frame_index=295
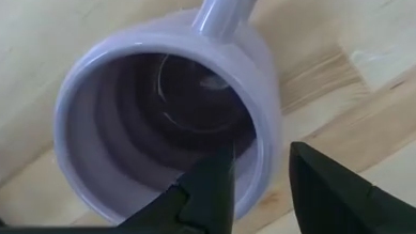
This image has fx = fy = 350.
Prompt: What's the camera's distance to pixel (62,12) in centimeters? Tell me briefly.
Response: Seen from the camera, pixel (62,12) lies at a depth of 22 centimeters.

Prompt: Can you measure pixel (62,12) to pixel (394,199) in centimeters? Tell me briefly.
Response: Pixel (394,199) lies at a distance from pixel (62,12) of about 21 centimeters.

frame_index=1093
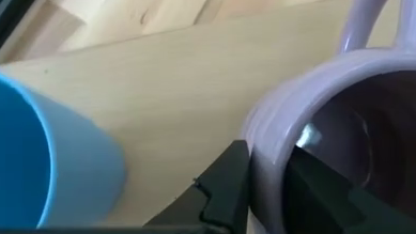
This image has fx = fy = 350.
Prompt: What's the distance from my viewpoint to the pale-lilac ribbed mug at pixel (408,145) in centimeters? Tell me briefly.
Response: The distance between the lens and the pale-lilac ribbed mug at pixel (408,145) is 14 centimeters.

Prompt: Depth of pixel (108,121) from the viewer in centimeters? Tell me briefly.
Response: The distance from the camera to pixel (108,121) is 22 centimeters.

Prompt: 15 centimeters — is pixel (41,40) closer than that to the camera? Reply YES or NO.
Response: NO

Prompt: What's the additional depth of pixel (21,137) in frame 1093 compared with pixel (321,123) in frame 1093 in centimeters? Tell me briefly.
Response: Pixel (21,137) in frame 1093 sits deeper in the scene than pixel (321,123) in frame 1093, by 3 centimeters.

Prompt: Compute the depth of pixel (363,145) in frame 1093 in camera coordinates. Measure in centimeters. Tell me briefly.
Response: The camera is separated from pixel (363,145) in frame 1093 by 16 centimeters.

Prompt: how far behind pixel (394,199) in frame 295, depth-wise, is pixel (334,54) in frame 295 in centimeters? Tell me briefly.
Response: The range offset of pixel (334,54) in frame 295 beyond pixel (394,199) in frame 295 is 14 centimeters.

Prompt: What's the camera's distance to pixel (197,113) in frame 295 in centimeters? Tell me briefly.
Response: The depth of pixel (197,113) in frame 295 is 21 centimeters.

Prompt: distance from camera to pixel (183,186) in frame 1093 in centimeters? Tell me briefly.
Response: The z-distance from the camera to pixel (183,186) in frame 1093 is 21 centimeters.

